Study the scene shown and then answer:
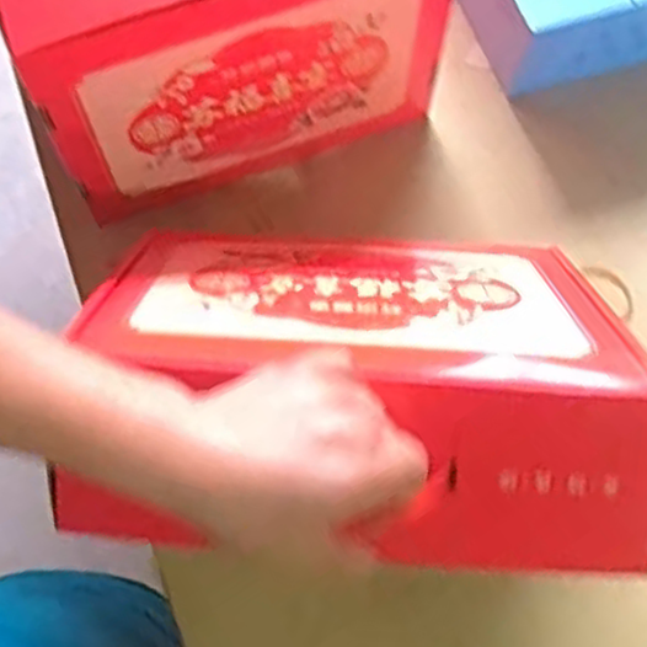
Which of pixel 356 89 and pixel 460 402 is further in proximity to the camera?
pixel 356 89

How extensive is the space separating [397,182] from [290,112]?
0.489ft

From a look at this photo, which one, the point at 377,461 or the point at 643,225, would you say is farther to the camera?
the point at 643,225

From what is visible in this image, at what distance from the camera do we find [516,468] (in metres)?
0.510

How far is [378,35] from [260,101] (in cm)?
11.0

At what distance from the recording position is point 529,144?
0.884 m

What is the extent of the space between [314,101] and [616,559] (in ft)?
1.387

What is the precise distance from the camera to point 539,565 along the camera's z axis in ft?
1.723

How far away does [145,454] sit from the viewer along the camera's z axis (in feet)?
1.306

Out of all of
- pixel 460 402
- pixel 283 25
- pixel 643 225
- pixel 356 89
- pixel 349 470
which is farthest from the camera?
pixel 643 225

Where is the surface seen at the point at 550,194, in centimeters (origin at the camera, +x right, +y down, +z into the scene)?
(21.8, -12.6, 87.2)

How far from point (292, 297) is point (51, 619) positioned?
267 millimetres

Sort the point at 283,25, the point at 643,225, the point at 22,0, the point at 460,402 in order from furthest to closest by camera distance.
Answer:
the point at 643,225, the point at 283,25, the point at 22,0, the point at 460,402

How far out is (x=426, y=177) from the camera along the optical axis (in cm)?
85.4

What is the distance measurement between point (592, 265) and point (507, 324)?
294mm

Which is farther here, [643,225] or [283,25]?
[643,225]

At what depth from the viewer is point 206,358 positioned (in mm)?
502

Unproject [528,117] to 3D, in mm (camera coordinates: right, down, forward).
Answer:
(204, -207, 892)

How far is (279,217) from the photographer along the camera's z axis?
857 millimetres

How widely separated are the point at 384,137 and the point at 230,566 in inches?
16.16

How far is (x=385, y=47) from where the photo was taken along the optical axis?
719mm

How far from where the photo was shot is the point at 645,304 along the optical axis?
82.2 centimetres

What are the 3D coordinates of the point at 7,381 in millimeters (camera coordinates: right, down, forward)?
(-134, 24, 381)
